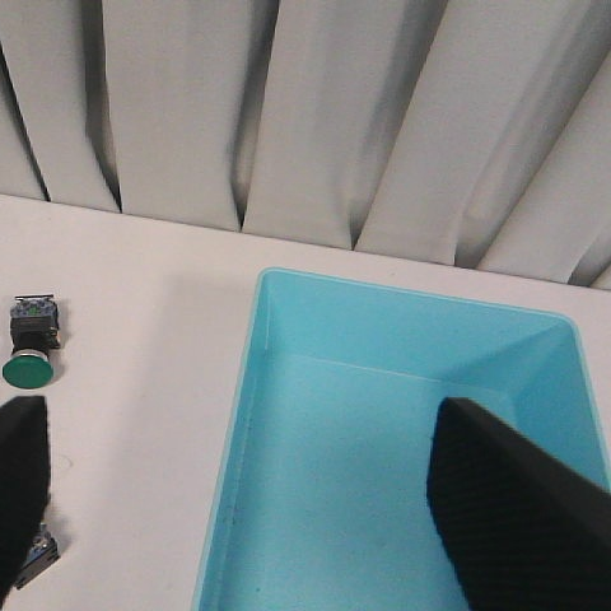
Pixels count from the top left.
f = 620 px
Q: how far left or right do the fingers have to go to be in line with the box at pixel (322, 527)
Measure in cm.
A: right by 5.7 cm
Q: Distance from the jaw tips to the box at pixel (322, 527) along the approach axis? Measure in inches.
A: ~10.5 in
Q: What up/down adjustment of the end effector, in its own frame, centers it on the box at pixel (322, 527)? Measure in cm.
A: down by 24.9 cm
